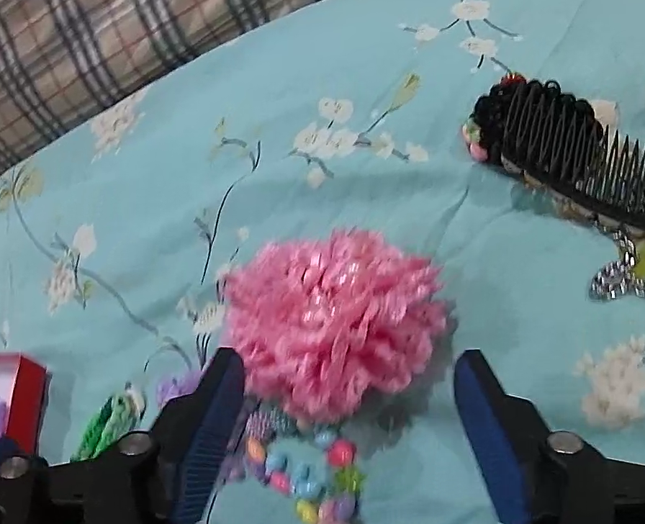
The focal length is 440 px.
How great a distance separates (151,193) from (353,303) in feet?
0.73

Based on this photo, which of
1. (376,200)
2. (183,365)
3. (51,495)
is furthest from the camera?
(183,365)

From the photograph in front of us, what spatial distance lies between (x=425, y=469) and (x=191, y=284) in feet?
0.56

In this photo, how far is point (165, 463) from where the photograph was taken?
0.07 meters

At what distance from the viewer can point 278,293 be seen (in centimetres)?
17.0

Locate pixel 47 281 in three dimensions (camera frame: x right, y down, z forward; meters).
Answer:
(-0.238, 0.019, 0.331)

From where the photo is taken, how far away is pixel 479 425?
9.5 centimetres

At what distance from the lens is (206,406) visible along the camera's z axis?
0.09 m

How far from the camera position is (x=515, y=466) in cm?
7.2

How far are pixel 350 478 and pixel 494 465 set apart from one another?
93 millimetres

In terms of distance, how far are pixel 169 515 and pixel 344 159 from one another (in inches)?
7.83

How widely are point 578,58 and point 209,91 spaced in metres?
0.26

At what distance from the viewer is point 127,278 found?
292mm

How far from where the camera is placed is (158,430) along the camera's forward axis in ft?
0.28

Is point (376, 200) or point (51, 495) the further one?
point (376, 200)

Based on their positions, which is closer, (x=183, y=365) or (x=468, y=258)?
(x=468, y=258)

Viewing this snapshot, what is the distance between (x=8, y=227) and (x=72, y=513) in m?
0.40

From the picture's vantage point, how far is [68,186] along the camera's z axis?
35.1 centimetres

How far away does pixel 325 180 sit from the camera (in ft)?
0.76

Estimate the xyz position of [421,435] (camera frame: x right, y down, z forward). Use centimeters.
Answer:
(3.6, 6.5, 15.5)

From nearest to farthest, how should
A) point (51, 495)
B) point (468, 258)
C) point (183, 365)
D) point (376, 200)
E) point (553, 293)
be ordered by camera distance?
point (51, 495), point (553, 293), point (468, 258), point (376, 200), point (183, 365)

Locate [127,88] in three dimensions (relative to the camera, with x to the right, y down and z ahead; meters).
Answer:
(-0.187, -0.162, 0.371)
